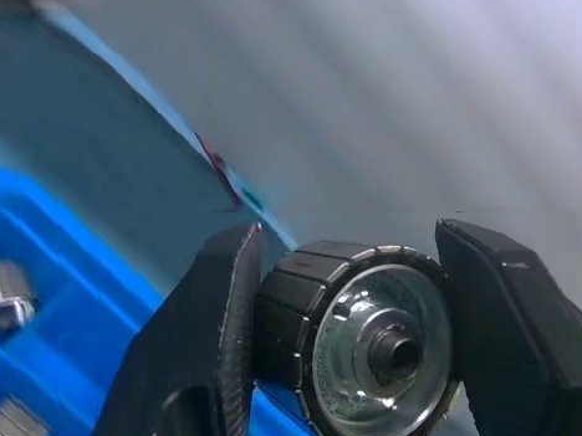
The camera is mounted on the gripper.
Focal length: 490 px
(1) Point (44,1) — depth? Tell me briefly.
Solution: 51.3 centimeters or so.
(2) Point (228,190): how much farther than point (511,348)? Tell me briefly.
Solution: Just about 54.6 centimeters.
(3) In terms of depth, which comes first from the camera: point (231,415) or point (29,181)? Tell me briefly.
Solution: I'd say point (231,415).
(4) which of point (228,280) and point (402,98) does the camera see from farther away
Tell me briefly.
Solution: It's point (402,98).
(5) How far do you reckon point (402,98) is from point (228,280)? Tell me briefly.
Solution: Best guess: 50.1 centimeters.
